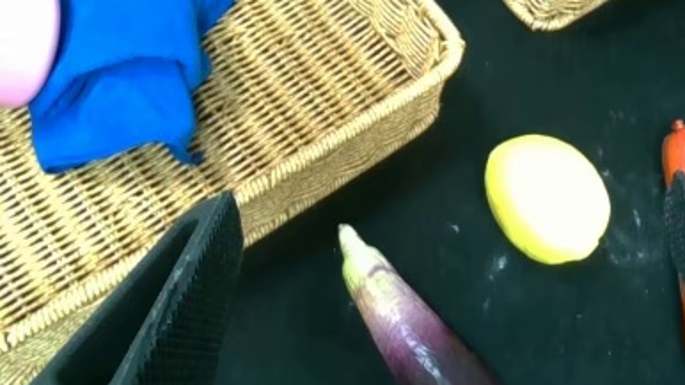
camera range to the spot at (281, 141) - 37 centimetres.
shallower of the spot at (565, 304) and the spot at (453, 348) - The spot at (453, 348).
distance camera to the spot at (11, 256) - 33 centimetres.
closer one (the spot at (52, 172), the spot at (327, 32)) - The spot at (52, 172).
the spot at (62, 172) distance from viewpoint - 35 centimetres.
